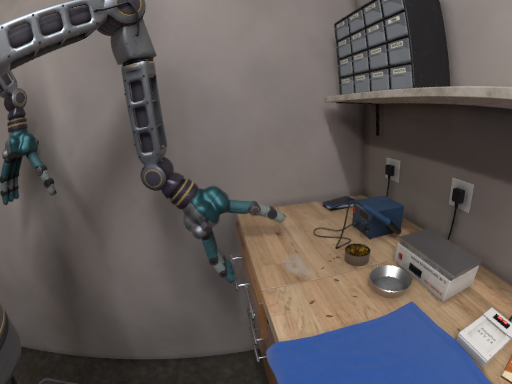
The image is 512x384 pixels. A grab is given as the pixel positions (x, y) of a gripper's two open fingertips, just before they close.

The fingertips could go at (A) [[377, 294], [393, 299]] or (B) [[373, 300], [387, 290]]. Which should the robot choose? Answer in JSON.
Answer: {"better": "B", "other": "too_narrow"}

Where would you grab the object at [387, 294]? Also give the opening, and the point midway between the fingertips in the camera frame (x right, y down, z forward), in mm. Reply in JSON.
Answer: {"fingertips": [[367, 290], [406, 296]], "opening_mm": 90, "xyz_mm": [281, 218, 463]}

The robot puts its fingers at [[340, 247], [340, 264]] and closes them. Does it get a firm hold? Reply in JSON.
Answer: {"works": false, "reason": "slips"}

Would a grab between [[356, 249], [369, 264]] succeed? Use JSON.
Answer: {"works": true}

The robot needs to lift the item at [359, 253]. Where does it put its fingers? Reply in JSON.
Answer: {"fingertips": [[340, 255], [373, 258]]}

